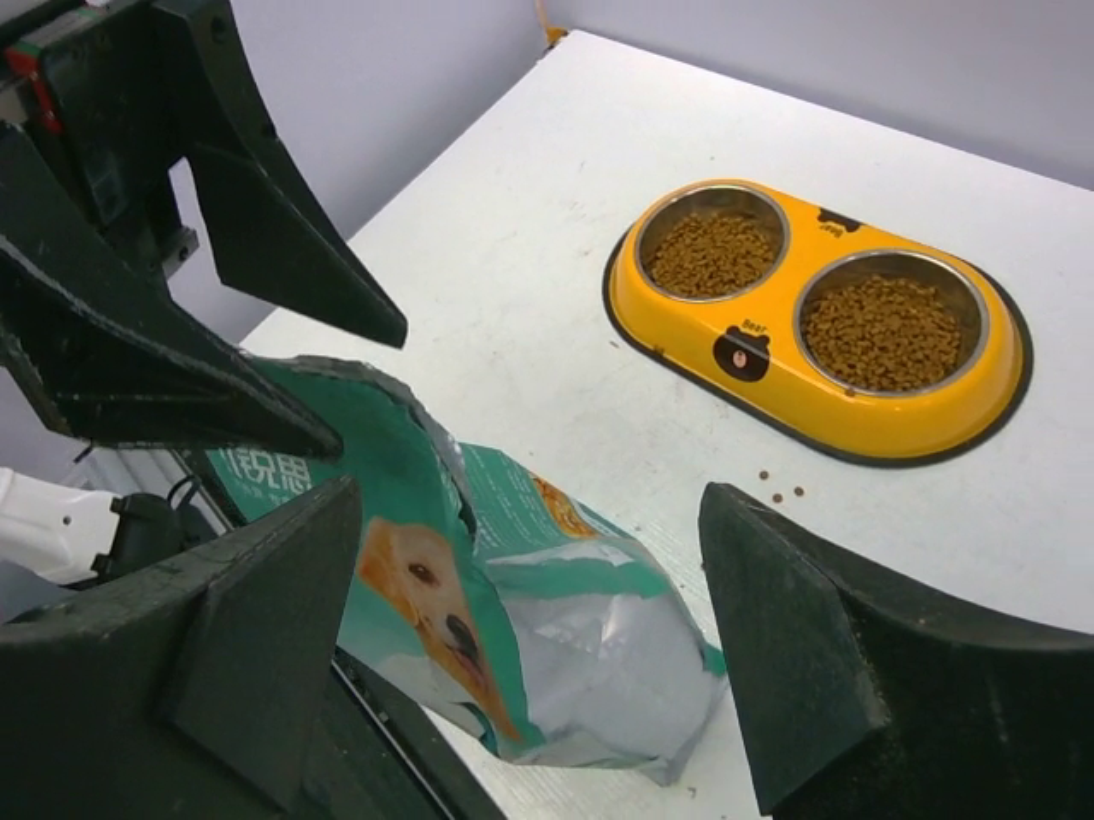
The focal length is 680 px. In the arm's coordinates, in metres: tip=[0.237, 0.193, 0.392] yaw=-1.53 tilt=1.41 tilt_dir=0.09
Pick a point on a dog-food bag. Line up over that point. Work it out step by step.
Dog-food bag: at (503, 605)
Spot straight below the gripper: (677, 668)
Gap right in the picture ≈ -0.042 m
Gap up in the picture ≈ 0.001 m
Picture right, in the arm's axes = (cos(yaw), sin(yaw)) = (cos(-1.53), sin(-1.53)) = (0.041, -0.999)
Picture up, in the arm's axes = (-sin(yaw), cos(yaw)) = (0.999, 0.041)
Move = gap right × picture right + gap up × picture up = -0.042 × (0.041, -0.999) + 0.001 × (0.999, 0.041) = (-0.001, 0.042) m
Target = tip + move = (0.237, 0.193) + (-0.001, 0.042) = (0.236, 0.235) m
Distance to move = √((-0.001)² + 0.042²) = 0.042 m
Lined up to begin with (within 0.02 m)? 0.042 ≥ 0.02, so no
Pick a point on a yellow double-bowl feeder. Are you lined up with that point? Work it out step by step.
Yellow double-bowl feeder: at (739, 342)
Spot straight below the gripper: (677, 668)
Gap right in the picture ≈ 0.062 m
Gap up in the picture ≈ 0.269 m
Picture right, in the arm's axes = (cos(yaw), sin(yaw)) = (cos(-1.53), sin(-1.53)) = (0.041, -0.999)
Picture up, in the arm's axes = (-sin(yaw), cos(yaw)) = (0.999, 0.041)
Move = gap right × picture right + gap up × picture up = 0.062 × (0.041, -0.999) + 0.269 × (0.999, 0.041) = (0.271, -0.051) m
Target = tip + move = (0.237, 0.193) + (0.271, -0.051) = (0.508, 0.142) m
Distance to move = √(0.271² + (-0.051)²) = 0.276 m
Lined up (within 0.02 m)? 0.276 ≥ 0.02, so no
